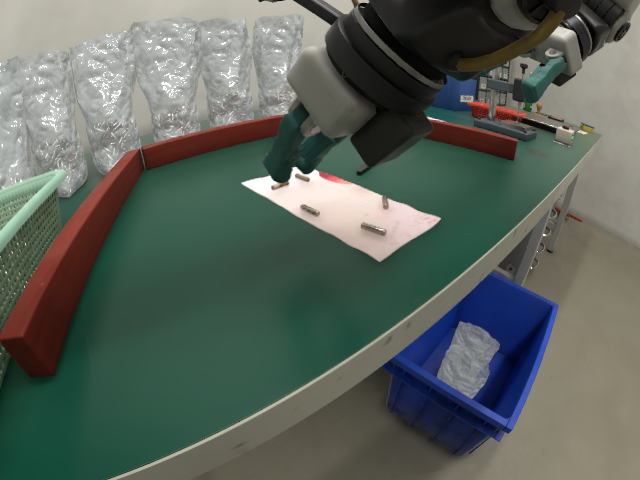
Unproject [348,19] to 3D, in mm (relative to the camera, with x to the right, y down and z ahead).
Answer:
(14, -107, 122)

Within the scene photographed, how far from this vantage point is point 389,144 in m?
0.150

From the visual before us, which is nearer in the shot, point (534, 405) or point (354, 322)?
point (354, 322)

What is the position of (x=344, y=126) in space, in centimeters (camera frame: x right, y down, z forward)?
(1.2, -5.6, 14.4)

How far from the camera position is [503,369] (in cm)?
90.6

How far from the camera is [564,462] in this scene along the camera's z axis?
55.9 cm

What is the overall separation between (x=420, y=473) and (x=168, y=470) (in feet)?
2.748

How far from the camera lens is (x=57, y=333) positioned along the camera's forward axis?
149 mm

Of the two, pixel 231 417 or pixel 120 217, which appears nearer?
pixel 231 417

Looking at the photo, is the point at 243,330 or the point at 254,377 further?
the point at 243,330

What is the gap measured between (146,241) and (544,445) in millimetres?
1148

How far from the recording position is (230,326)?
0.592ft

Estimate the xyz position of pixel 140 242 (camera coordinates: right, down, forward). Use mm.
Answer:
(-175, 2, 265)

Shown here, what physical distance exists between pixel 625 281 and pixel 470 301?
4.379ft

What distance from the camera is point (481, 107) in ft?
2.706

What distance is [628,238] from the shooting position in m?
1.546

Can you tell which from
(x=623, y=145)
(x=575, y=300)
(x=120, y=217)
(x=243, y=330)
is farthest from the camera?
(x=623, y=145)

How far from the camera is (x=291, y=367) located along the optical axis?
15.5 centimetres

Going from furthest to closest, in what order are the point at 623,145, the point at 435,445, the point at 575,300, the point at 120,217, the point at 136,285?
the point at 623,145 → the point at 575,300 → the point at 435,445 → the point at 120,217 → the point at 136,285

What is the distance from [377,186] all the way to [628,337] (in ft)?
5.222

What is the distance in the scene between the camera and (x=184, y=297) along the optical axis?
202 millimetres

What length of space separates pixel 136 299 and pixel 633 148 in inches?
108.59

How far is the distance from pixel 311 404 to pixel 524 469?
948 mm
